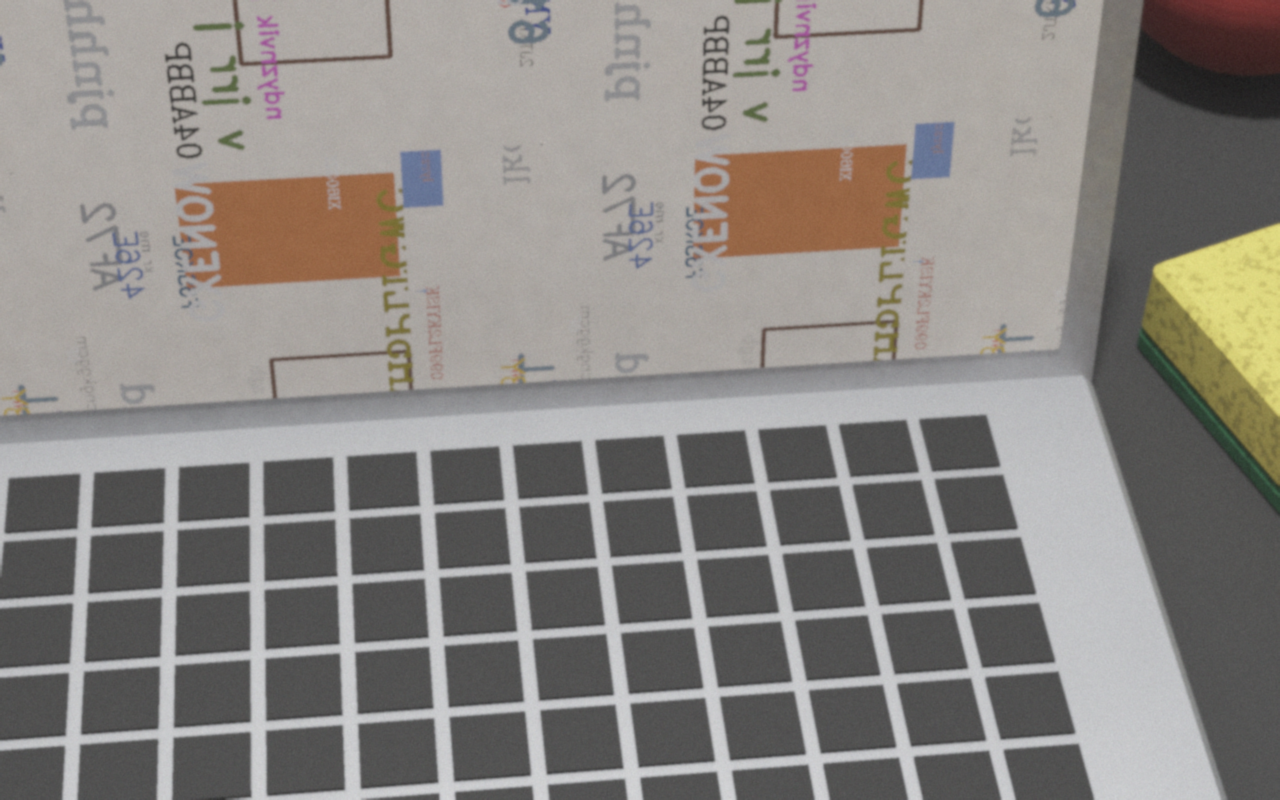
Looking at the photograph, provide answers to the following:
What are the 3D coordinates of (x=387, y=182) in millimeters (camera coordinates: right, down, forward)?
(-55, -47, 555)

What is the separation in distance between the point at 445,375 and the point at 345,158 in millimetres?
62

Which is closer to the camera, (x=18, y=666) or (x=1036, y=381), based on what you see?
(x=18, y=666)

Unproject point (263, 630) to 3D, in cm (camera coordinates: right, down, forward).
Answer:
(-8.1, 5.0, 55.0)

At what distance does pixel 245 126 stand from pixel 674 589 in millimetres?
136

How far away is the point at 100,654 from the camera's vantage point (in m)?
0.54

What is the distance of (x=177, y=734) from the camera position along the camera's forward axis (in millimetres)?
530

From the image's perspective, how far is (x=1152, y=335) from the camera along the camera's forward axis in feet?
2.04

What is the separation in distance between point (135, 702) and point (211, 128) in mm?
122

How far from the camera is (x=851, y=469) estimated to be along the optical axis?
0.58 m

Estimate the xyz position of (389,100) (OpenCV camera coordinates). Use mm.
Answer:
(-53, -64, 543)

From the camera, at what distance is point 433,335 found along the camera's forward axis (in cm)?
58.0

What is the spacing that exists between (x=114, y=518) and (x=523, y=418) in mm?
96

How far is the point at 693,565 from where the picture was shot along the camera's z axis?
565 mm

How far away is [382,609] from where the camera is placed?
0.55m

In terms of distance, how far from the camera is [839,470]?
1.921ft

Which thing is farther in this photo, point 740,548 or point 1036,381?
point 1036,381

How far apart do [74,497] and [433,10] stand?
0.14 m

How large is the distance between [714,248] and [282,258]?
0.316 feet

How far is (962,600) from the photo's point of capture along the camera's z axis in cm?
56.0

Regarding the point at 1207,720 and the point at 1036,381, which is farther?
the point at 1036,381
